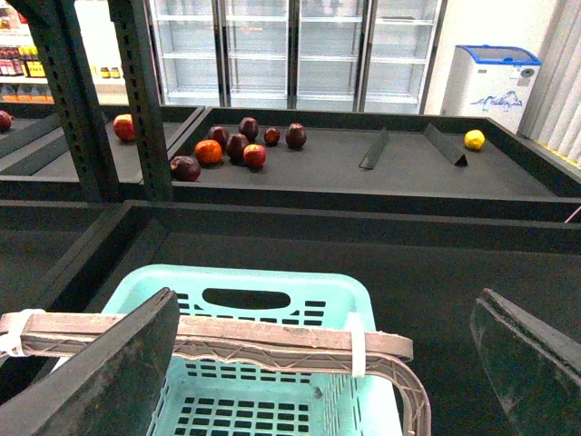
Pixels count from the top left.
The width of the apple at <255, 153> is 7 centimeters.
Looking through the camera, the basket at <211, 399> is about 49 centimeters away.
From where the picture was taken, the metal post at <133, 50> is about 66 centimeters away.
